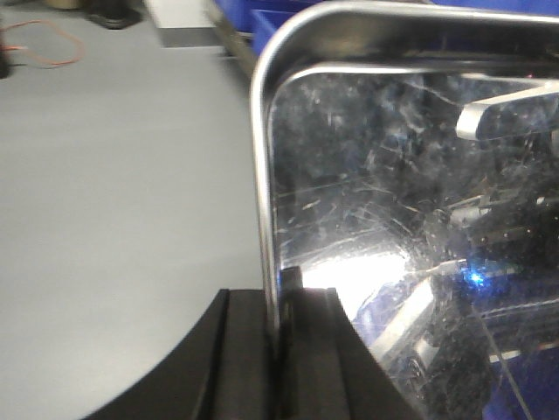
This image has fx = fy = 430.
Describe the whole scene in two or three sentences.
A shiny, reflective object with a smooth rounded rim fills the right side of the view, with dark gripper fingers at the bottom edge. A plain grey surface lies to the left. Blurry items, including something blue and a thin orange-red cord, are visible near the top.
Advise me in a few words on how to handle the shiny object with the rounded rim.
Hold it by the rim and keep it steady.
Is the spot at (x=209, y=239) set back farther from the camera than the spot at (x=90, y=175)? True or false?
False
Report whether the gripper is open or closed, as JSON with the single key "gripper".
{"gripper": "closed"}
Estimate the distance between the camera and the spot at (x=511, y=110). Answer in inches. Leave out the unit.
7.6
What's the distance from my viewpoint to the shiny silver tray at (x=393, y=200) (inches)? Leave out the unit.
6.8
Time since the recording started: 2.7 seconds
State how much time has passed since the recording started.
2.7 seconds
